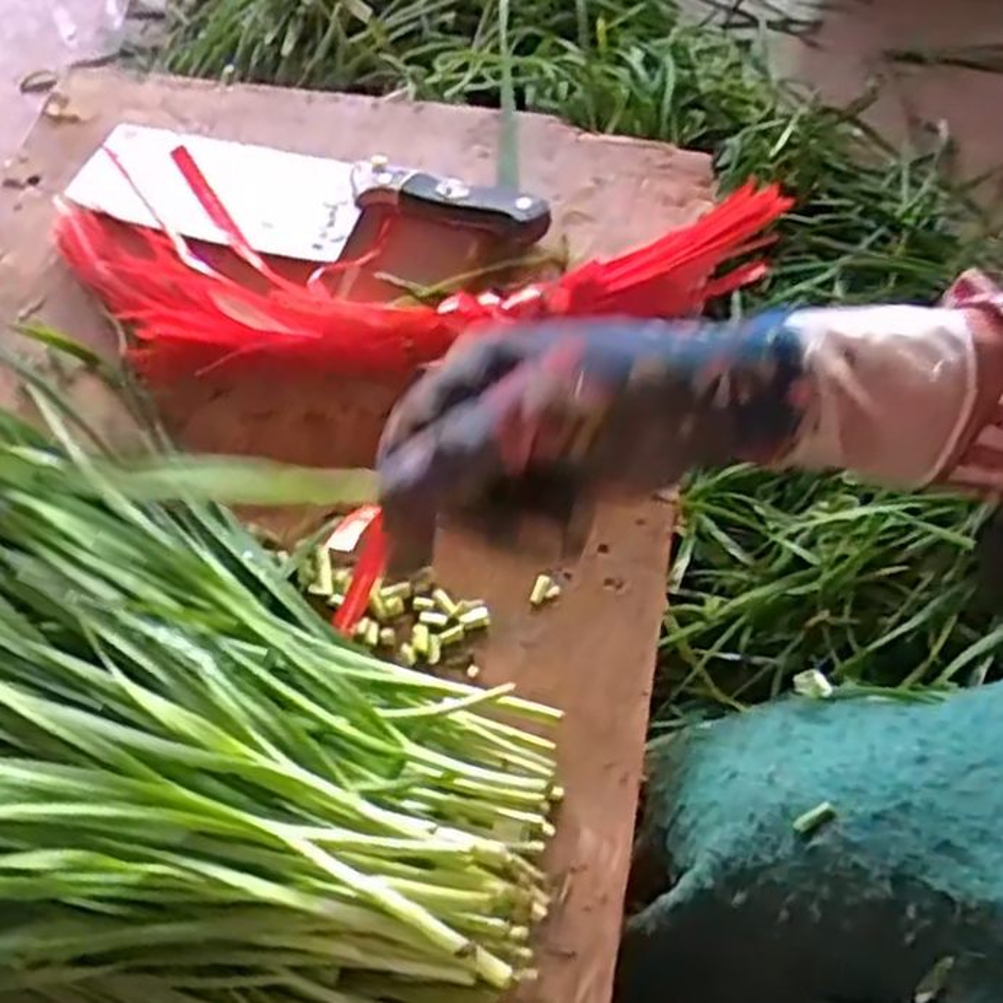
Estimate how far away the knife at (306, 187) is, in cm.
58.3
